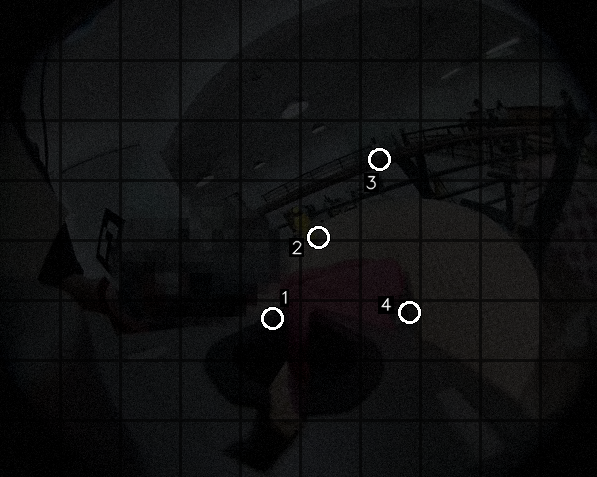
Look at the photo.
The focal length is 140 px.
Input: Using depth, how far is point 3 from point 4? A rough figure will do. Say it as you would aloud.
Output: Eight hundred five millimetres.
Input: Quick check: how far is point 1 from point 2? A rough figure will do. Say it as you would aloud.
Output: Five hundred seventy-seven millimetres.
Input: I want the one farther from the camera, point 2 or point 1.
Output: Point 2.
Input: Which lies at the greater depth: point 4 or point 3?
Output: Point 3.
